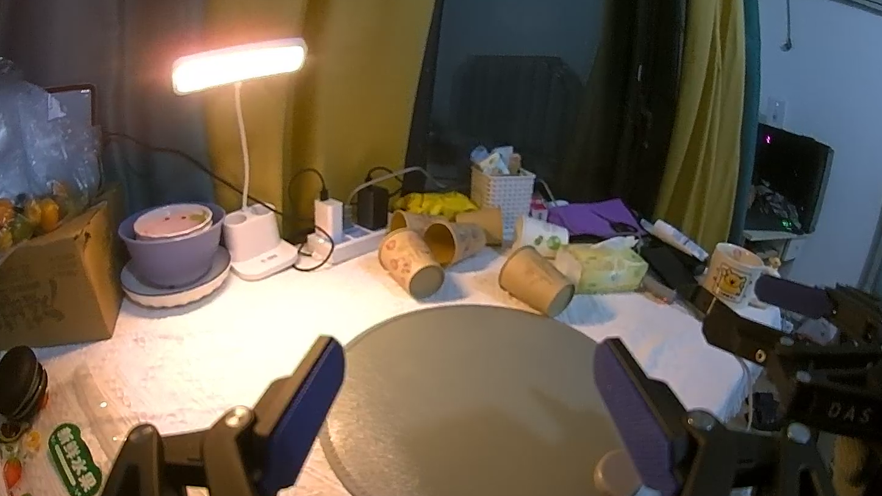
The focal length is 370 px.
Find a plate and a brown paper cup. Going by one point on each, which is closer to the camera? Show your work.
Plate: at (158, 298), depth ≈ 33.2 cm
Brown paper cup: at (527, 276), depth ≈ 46.1 cm
Depths: 33.2 < 46.1
Closer to the camera: plate
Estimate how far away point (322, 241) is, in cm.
54.6
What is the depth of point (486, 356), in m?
0.380
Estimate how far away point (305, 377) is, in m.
0.091
